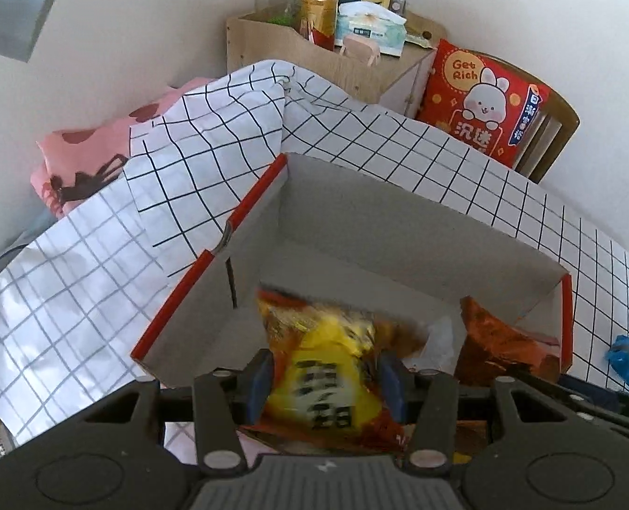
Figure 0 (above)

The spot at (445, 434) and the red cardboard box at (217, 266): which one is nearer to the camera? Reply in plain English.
The spot at (445, 434) is closer.
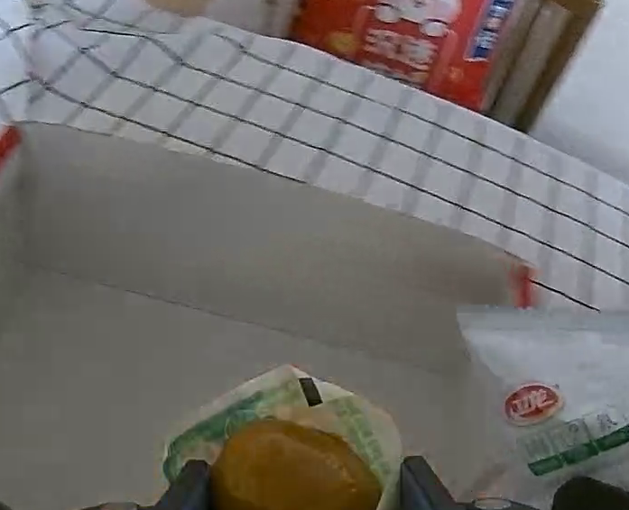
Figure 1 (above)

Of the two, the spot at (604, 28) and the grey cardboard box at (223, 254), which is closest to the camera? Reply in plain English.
The grey cardboard box at (223, 254) is closer to the camera.
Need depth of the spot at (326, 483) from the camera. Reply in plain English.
Estimated at 129 mm.
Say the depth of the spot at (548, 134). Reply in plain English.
1250 mm or so.
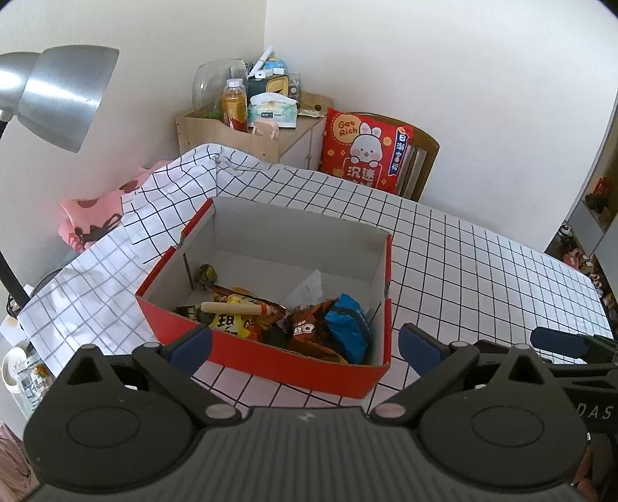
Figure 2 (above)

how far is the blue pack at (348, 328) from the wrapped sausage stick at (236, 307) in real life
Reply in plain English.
The distance is about 127 mm.
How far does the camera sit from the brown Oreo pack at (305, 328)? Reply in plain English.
It's 313 mm away.
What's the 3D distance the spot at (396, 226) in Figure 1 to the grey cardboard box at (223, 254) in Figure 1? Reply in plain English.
The distance is about 95 mm.
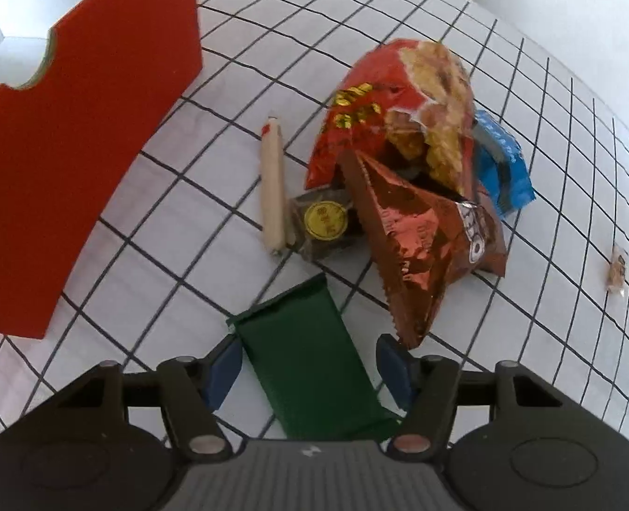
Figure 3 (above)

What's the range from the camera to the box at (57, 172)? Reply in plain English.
That's 121 mm.
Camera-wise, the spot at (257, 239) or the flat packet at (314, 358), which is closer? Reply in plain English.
The flat packet at (314, 358) is in front.
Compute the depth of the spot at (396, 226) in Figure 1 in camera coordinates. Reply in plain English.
Its depth is about 334 mm.
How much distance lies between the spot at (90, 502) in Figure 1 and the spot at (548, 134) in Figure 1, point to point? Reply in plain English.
Approximately 1162 mm.
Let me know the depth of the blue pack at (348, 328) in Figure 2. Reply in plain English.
Approximately 316 mm.
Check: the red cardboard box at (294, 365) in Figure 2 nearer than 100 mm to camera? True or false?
False.
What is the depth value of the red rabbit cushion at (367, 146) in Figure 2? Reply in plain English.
It's about 1050 mm away.
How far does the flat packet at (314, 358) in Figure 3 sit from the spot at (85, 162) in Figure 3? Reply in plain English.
Somewhere around 144 mm.
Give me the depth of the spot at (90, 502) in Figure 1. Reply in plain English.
It's about 301 mm away.
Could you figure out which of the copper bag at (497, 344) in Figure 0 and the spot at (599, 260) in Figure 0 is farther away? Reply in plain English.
The spot at (599, 260) in Figure 0 is farther.
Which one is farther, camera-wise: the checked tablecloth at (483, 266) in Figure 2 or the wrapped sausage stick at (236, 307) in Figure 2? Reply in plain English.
It's the checked tablecloth.
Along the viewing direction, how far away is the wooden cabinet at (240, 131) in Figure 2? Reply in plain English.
Around 698 mm.
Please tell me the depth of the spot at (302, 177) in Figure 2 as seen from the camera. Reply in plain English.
Roughly 686 mm.
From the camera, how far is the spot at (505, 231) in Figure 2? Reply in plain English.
About 1197 mm from the camera.
